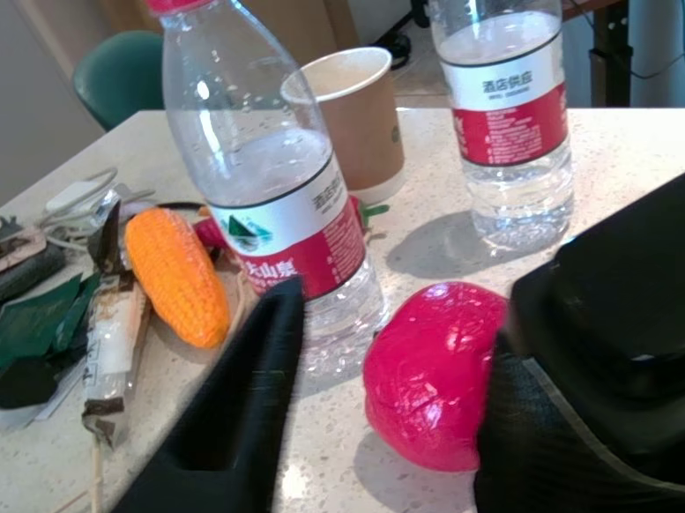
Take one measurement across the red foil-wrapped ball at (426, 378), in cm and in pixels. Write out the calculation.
Physical size ≈ 7.7 cm
Opposite edges: (411, 462), (445, 282)
Size in pixels = √((445 - 411)² + (462 - 282)²) = 183 px
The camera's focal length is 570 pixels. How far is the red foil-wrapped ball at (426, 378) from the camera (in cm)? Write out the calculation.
Depth = focal length × physical size / size in pixels = 570 × 7.7 / 183 = 24.0 cm
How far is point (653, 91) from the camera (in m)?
1.51
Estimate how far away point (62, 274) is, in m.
0.49
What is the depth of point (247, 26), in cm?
22.0
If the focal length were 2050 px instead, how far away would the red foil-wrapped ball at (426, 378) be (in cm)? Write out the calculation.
Depth = focal length × physical size / size in pixels = 2050 × 7.7 / 183 = 86.3 cm
